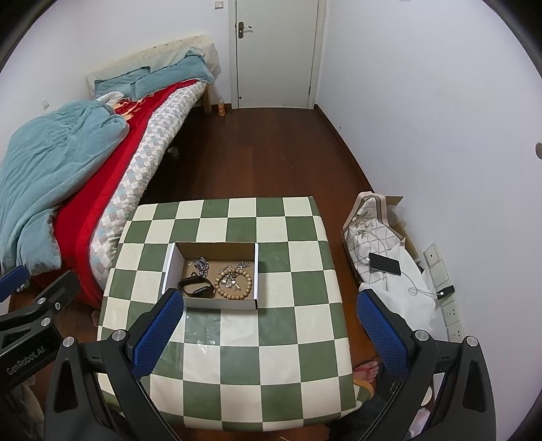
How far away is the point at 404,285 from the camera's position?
25.15 inches

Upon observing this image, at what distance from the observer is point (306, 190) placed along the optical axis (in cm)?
123.0

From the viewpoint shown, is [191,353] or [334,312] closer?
[191,353]

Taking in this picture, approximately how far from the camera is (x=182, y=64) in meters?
1.317

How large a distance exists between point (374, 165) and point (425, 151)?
17.65 inches

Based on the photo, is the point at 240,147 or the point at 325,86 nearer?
the point at 240,147

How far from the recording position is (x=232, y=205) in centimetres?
55.3

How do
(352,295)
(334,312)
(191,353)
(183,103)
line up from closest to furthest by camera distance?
(191,353) < (334,312) < (352,295) < (183,103)

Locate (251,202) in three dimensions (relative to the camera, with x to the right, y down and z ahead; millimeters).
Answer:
(-50, -75, 561)

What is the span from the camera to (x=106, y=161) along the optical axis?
0.619 m

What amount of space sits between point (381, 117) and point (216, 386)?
133.0 centimetres

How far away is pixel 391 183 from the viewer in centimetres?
95.0

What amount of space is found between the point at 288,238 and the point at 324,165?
108.3 centimetres

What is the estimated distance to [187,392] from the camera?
279 mm

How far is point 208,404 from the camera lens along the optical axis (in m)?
0.271

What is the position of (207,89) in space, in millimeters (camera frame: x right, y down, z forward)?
(-627, -1410, 1681)

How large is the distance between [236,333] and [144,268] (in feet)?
0.886

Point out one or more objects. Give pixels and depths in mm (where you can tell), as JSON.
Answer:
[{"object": "phone", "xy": [384, 264], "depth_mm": 714}, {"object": "black wristband", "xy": [197, 288], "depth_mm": 410}, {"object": "silver chain", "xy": [200, 264]}, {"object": "green-and-white checkered table", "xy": [236, 339], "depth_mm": 355}, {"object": "bed", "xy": [84, 176]}, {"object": "shallow cardboard box", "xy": [253, 271]}]
